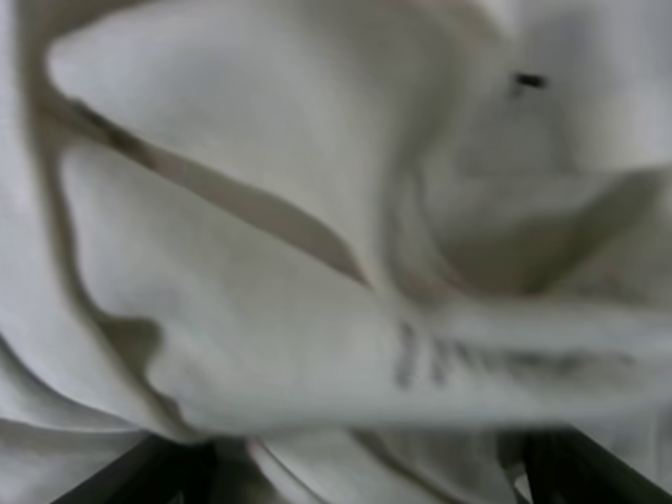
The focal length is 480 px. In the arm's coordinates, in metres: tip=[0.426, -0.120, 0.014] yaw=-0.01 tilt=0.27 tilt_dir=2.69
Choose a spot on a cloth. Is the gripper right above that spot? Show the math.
Cloth: at (231, 249)
Spot straight below the gripper: (369, 432)
Error right in the picture ≈ -0.019 m
Error up in the picture ≈ 0.040 m
Picture right, in the arm's axes = (cos(yaw), sin(yaw)) = (cos(-0.01), sin(-0.01)) = (1.000, -0.010)
Picture up, in the arm's axes = (-sin(yaw), cos(yaw)) = (0.010, 1.000)
Move = error right * picture right + error up * picture up = -0.019 * (1.000, -0.010) + 0.040 * (0.010, 1.000) = (-0.019, 0.040) m
Target = tip + move = (0.426, -0.120) + (-0.019, 0.040) = (0.407, -0.080) m
Length of the move = sqrt((-0.019)^2 + 0.040^2) = 0.044 m
Lined up (within 0.02 m)? 0.044 >= 0.02, so no
